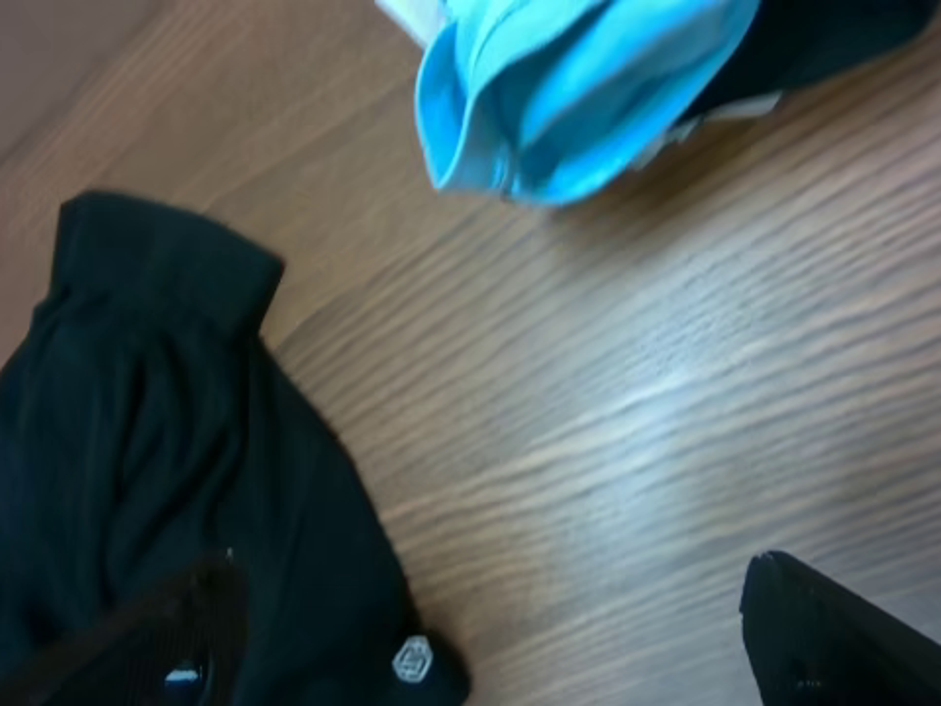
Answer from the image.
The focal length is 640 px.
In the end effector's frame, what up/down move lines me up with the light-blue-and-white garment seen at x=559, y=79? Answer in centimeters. 6.6 up
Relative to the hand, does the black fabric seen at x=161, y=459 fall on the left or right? left
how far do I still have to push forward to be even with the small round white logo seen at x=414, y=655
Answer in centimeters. 14.1
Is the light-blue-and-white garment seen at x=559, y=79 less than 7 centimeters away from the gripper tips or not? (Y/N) N
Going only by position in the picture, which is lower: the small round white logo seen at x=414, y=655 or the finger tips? the small round white logo seen at x=414, y=655
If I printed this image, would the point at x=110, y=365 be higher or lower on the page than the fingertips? higher
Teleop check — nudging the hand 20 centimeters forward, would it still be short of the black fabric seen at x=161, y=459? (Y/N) Y
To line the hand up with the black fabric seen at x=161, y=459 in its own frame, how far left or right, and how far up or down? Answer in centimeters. 20.9 to the left / 15.5 down
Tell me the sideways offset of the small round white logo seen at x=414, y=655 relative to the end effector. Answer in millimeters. 38 to the left
